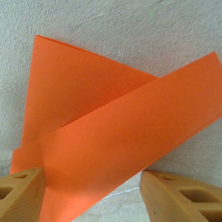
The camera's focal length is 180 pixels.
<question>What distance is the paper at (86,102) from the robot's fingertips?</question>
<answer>42 mm</answer>
